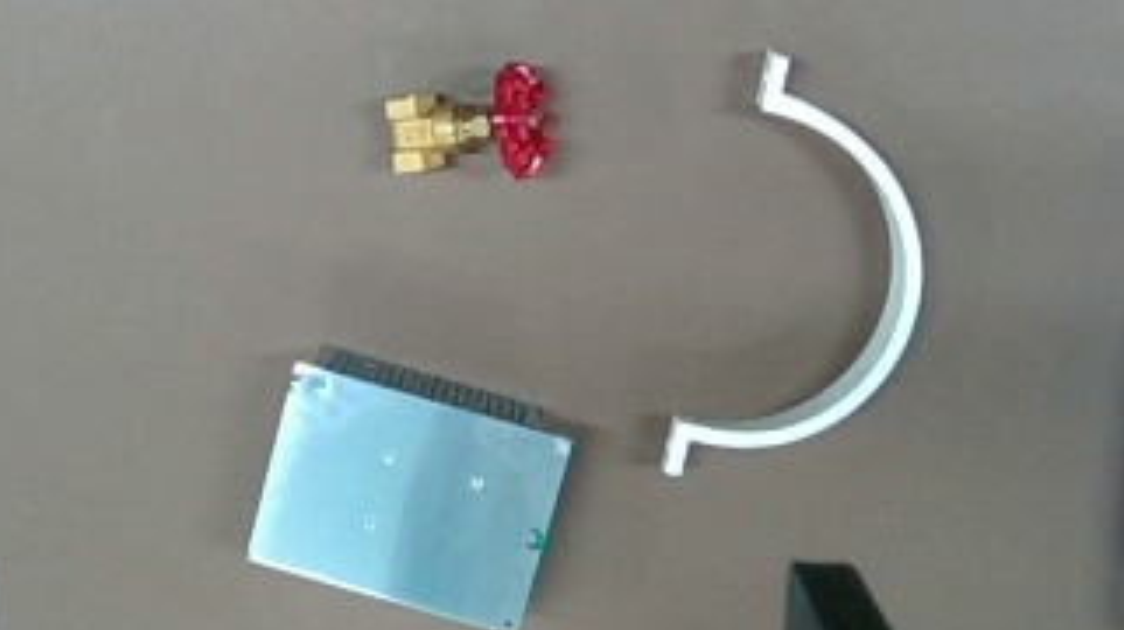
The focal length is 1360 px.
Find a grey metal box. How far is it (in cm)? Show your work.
Pixel: (414, 491)
Edges: (273, 448), (552, 531)
Apparent size = √((552 − 273)² + (531 − 448)²) = 291 px
True size ≈ 13.2 cm
Distance = focal length × true size / apparent size = 1360 × 13.2 / 291 = 61.7 cm
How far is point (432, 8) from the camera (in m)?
0.630
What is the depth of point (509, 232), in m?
0.638
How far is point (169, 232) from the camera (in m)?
0.650
